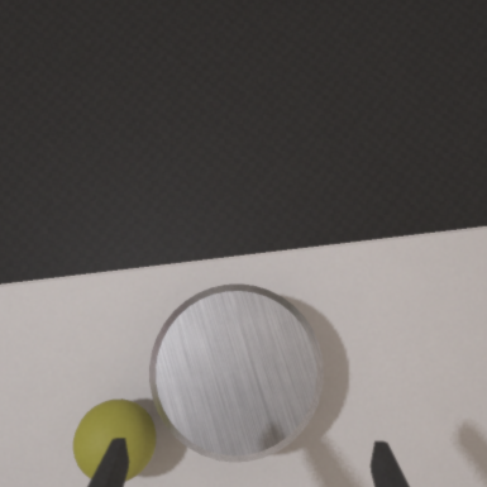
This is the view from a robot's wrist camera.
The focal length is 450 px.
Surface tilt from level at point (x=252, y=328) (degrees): 0 deg
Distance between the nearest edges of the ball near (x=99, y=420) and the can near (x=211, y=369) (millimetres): 7 millimetres
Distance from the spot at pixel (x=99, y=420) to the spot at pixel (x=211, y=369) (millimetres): 57 millimetres
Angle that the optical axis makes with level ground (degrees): 78 deg
